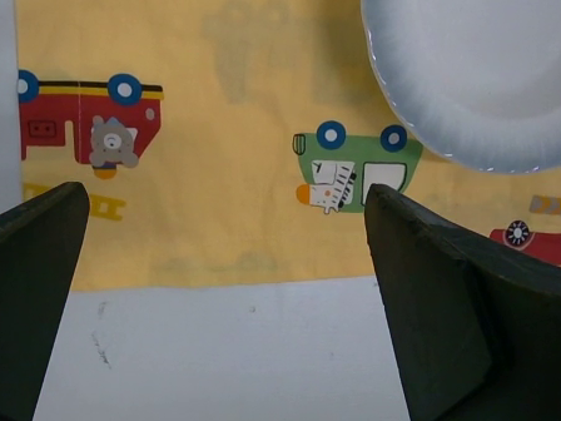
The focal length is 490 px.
Q1. Measure the gap from the fingertips to the plate at pixel (509, 8). In centimeters, please. Return JSON.
A1. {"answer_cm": 24.4}

